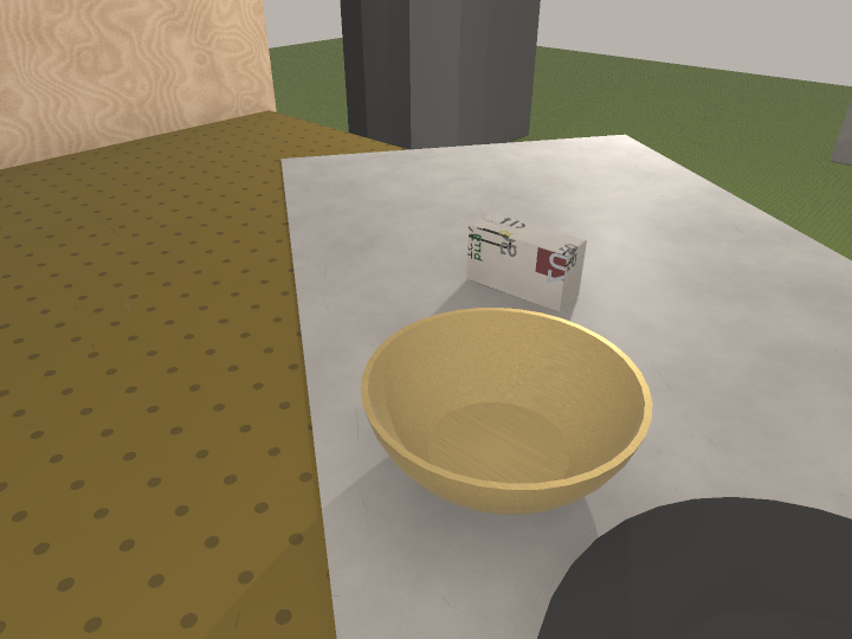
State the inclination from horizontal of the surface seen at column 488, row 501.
70°
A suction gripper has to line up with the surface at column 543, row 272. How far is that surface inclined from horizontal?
90°
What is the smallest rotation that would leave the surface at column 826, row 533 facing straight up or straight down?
15°
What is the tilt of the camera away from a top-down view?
58°
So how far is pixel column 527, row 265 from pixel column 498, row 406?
0.12 metres
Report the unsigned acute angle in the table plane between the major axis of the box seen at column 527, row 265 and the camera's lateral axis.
38°
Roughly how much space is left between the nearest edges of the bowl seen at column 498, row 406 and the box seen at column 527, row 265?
0.08 metres
